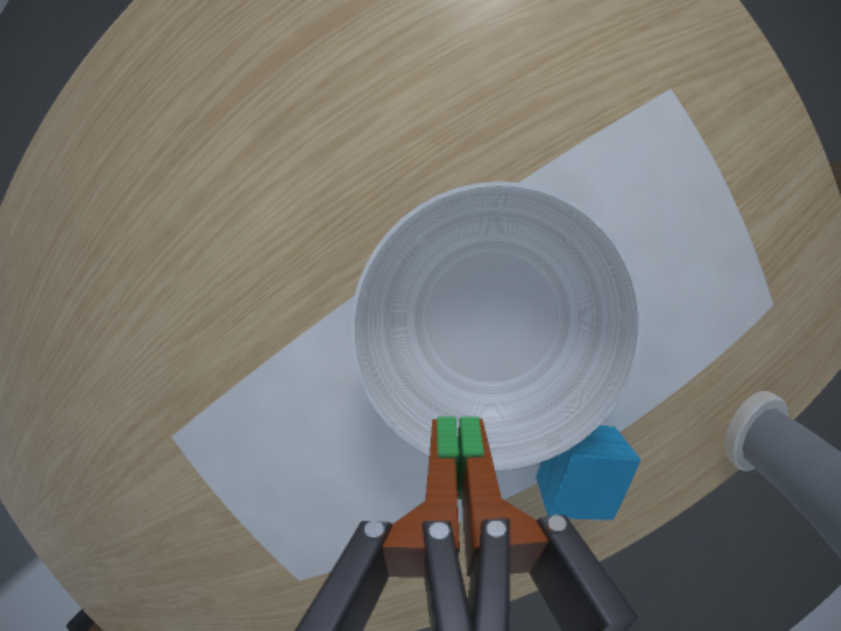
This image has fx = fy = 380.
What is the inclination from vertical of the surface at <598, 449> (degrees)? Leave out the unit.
1
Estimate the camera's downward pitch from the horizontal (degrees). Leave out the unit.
78
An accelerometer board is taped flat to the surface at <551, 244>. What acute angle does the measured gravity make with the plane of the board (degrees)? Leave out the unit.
51
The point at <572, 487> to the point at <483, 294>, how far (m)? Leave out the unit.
0.168
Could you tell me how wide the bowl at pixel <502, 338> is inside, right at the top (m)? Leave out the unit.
0.189
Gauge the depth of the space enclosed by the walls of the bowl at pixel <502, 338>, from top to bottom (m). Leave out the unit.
0.062
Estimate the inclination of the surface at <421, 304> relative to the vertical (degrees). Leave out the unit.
62
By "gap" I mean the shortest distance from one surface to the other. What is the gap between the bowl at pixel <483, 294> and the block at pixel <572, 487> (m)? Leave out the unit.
0.012
